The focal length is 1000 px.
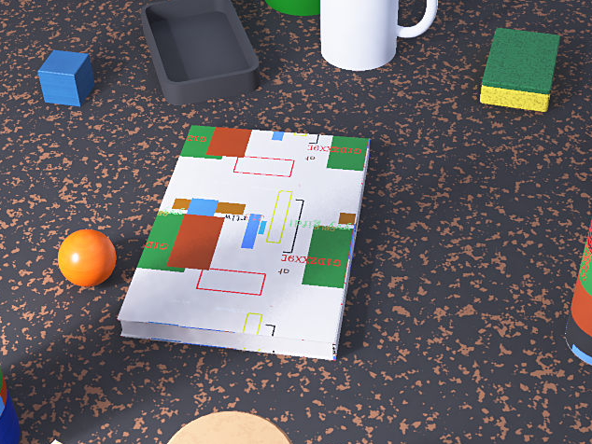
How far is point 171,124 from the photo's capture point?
898 mm

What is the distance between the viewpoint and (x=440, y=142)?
87.0 centimetres

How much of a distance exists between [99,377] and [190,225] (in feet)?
0.473

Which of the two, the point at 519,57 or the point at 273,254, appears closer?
the point at 273,254

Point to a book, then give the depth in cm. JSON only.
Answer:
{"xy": [252, 243], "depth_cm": 75.6}

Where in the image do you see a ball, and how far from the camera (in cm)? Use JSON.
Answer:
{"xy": [87, 257], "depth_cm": 72.4}

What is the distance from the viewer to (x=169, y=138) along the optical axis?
883 millimetres

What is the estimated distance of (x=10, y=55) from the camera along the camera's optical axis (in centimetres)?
98.9

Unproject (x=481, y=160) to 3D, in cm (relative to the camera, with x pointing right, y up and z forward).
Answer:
(15.6, 5.2, 85.0)

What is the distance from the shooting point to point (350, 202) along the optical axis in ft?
2.582

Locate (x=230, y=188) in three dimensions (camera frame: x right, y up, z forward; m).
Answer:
(-0.053, 0.027, 0.803)

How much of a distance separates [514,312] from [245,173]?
241mm

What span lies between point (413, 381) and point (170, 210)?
237 millimetres

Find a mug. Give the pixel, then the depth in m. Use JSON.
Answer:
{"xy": [365, 1], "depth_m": 0.902}

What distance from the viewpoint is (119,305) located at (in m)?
0.738

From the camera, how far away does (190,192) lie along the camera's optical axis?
2.628 ft

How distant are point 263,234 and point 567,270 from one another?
22.8 centimetres

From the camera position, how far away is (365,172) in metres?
0.829

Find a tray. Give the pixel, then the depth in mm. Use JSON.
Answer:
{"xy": [200, 48], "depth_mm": 982}
